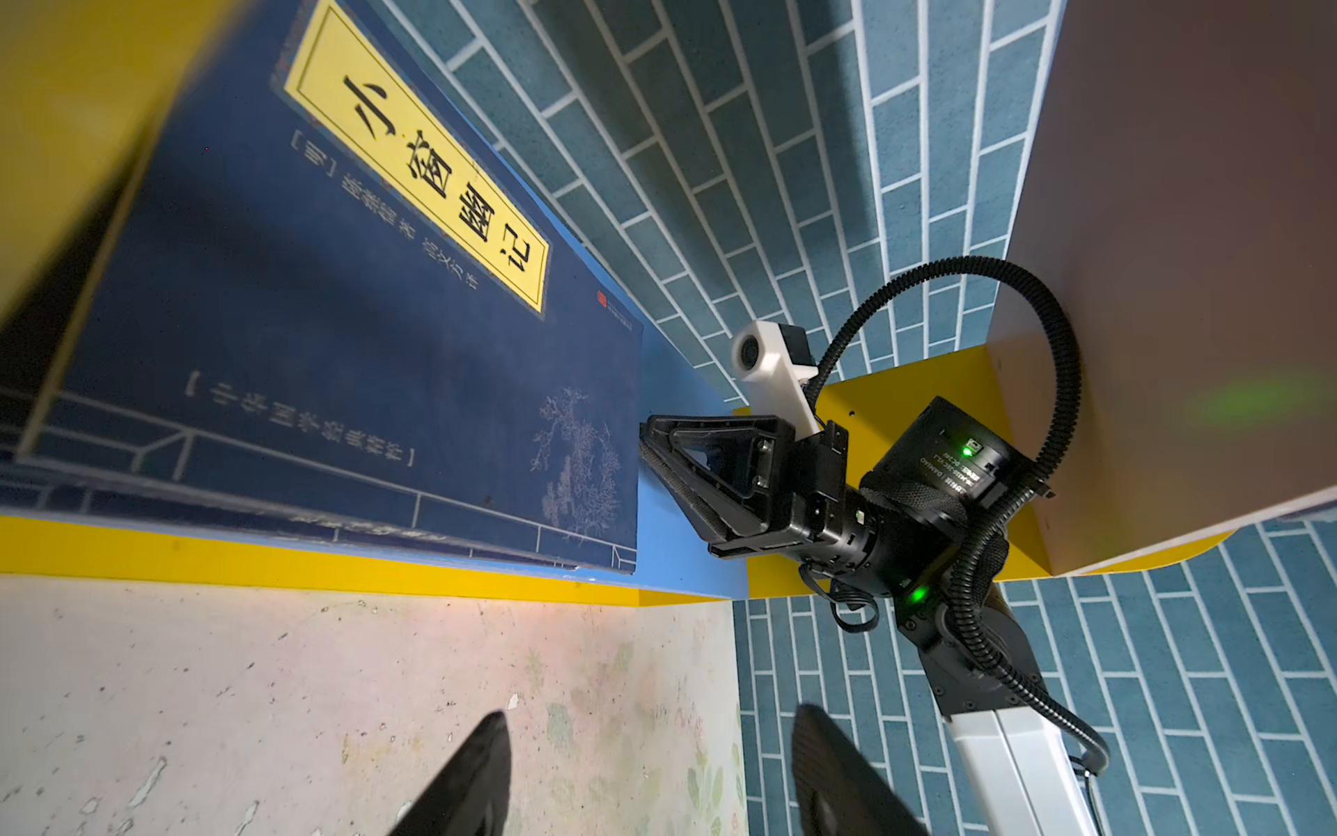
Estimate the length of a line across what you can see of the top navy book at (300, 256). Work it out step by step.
True size ~ 19.0 cm
Endpoints: (113, 220), (638, 323)
Size in the image = sqrt((638 - 113)**2 + (323 - 220)**2) = 535 px
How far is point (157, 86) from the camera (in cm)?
9.6
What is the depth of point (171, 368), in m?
0.091
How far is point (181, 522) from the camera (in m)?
0.098
